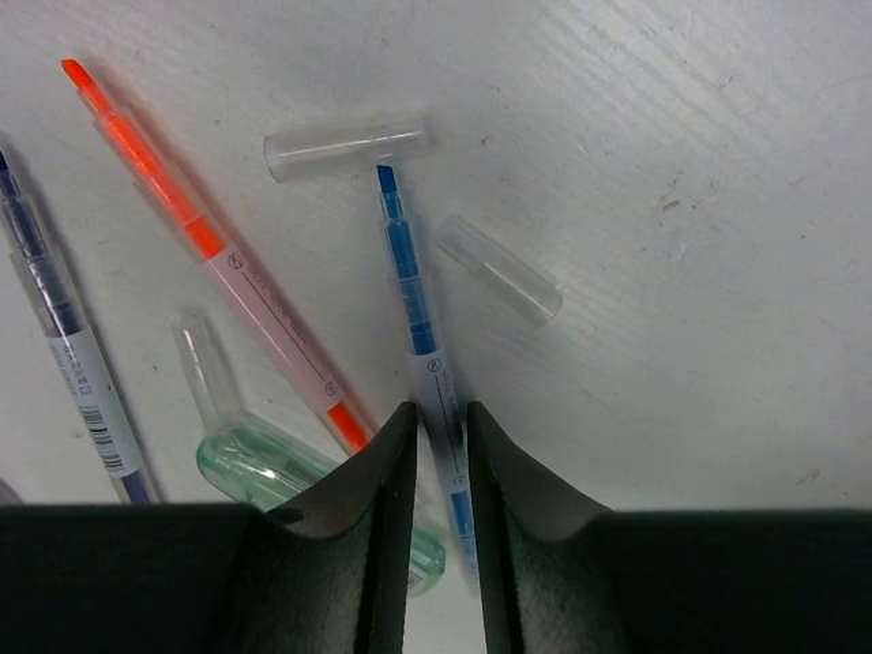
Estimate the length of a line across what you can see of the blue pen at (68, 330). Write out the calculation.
True size ~ 1.0 cm
Endpoints: (48, 339), (87, 322)
Apparent size = sqrt((87 - 48)**2 + (339 - 322)**2) = 43 px
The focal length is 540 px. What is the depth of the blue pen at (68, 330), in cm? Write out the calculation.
Depth = focal length * true size / apparent size = 540 * 1.0 / 43 = 12.6 cm
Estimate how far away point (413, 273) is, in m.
0.12
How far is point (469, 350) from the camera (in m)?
0.14
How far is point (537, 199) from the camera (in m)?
0.12
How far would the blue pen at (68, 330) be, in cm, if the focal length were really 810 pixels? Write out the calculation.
Depth = focal length * true size / apparent size = 810 * 1.0 / 43 = 18.8 cm
